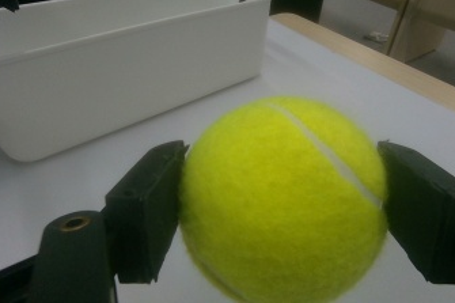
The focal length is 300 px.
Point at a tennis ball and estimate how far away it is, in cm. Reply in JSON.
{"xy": [283, 193], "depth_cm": 6.3}
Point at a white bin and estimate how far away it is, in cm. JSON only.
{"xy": [88, 61], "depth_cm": 22.3}
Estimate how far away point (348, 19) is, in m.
2.306
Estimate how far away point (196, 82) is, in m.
0.301
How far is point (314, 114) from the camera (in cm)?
7.2
